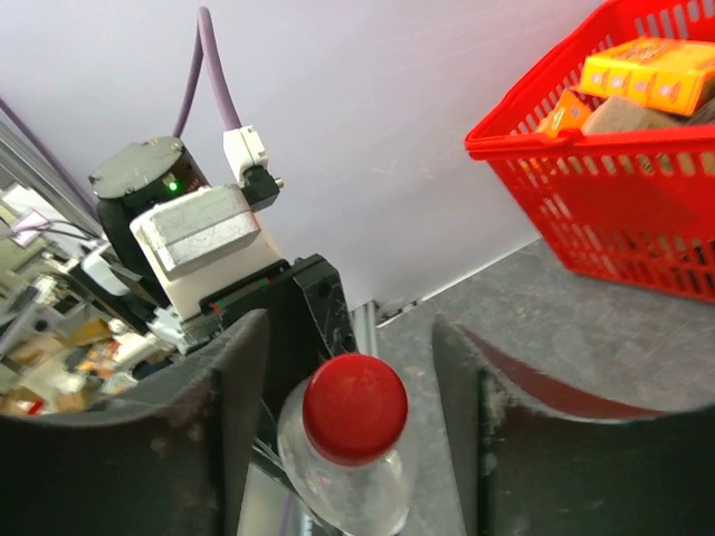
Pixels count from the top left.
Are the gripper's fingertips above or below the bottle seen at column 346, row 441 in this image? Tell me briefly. The gripper's fingertips appear above the bottle seen at column 346, row 441 in the image.
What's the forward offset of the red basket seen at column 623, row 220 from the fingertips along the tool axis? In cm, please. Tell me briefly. Estimated 22.7 cm.
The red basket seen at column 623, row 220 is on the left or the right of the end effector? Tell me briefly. I'd say right.
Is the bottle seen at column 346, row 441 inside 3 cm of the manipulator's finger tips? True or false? false
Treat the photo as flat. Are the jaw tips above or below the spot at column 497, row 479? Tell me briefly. In the photo, the jaw tips are above the spot at column 497, row 479.
